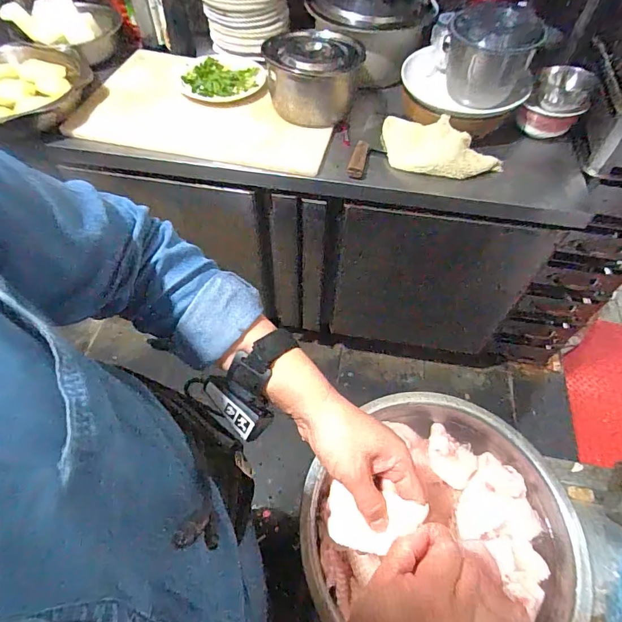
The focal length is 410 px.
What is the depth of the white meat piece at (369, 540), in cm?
35.5
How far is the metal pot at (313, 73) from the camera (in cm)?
93.7
